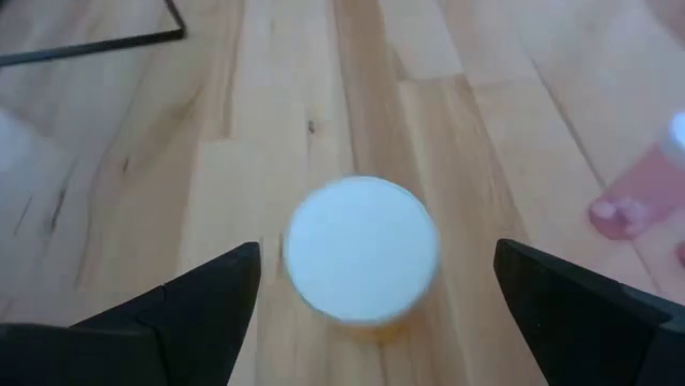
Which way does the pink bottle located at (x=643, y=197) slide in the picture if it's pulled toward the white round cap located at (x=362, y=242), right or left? left
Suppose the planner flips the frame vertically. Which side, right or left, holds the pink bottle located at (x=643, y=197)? right
